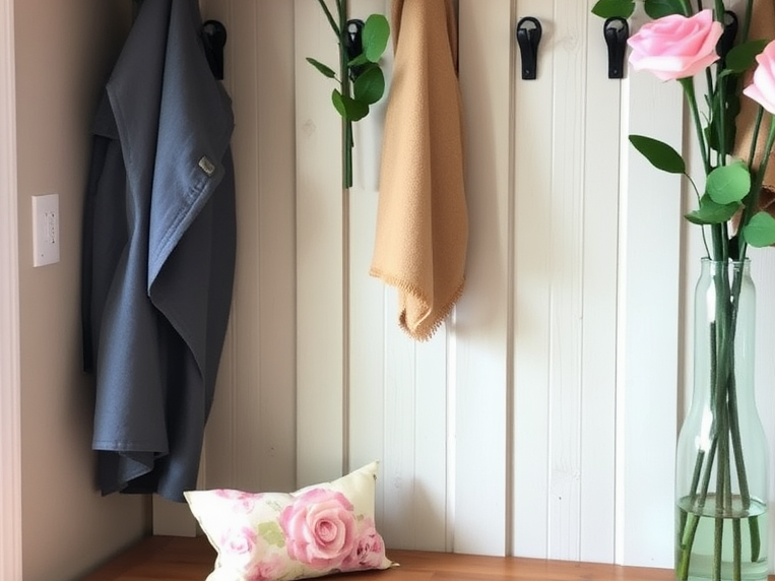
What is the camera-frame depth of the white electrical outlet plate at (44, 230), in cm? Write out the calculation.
Edges: (45, 194), (46, 266)
Real span parallel to the image plane ≈ 11.7 cm
Apparent span = sqrt((46 - 45)^2 + (266 - 194)^2) = 72 px
Focal length ≈ 1420 px
Depth = focal length * real span / apparent span = 1420 * 11.7 / 72 = 230.8 cm
